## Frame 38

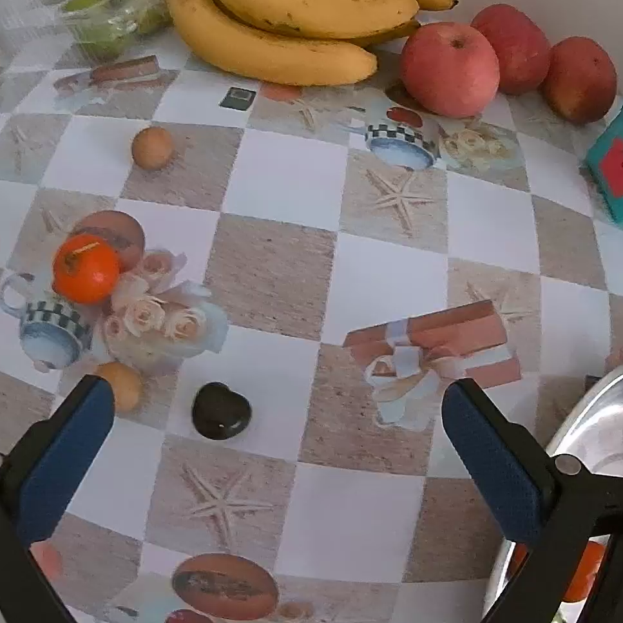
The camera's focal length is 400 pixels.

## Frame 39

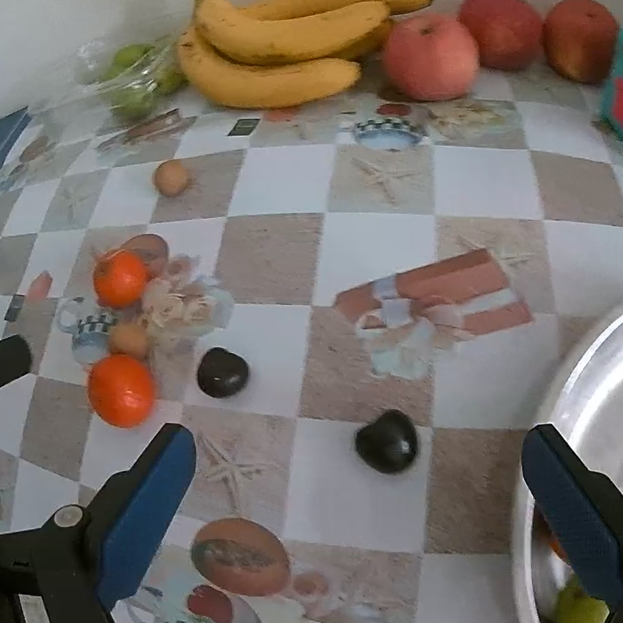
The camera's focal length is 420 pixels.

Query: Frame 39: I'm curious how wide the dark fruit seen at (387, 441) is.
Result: approximately 2.8 cm
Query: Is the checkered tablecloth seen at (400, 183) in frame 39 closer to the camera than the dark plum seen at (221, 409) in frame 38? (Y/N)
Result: N
